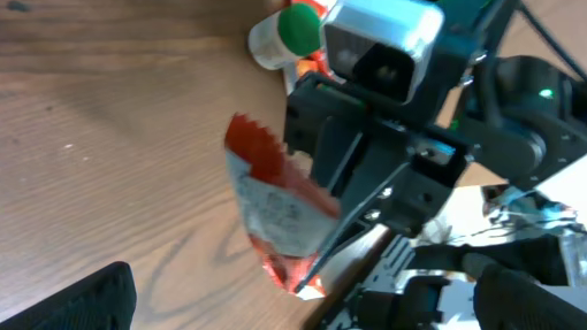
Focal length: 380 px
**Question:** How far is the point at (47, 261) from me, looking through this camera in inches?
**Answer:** 12

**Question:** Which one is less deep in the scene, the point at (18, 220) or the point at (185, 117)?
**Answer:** point at (18, 220)

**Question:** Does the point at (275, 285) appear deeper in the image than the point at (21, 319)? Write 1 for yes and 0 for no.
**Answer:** 1

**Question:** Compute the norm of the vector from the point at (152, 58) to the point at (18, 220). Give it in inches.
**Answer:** 8

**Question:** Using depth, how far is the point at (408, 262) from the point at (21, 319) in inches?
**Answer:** 27

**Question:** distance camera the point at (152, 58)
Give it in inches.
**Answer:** 16

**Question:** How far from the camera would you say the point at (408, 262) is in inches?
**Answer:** 27

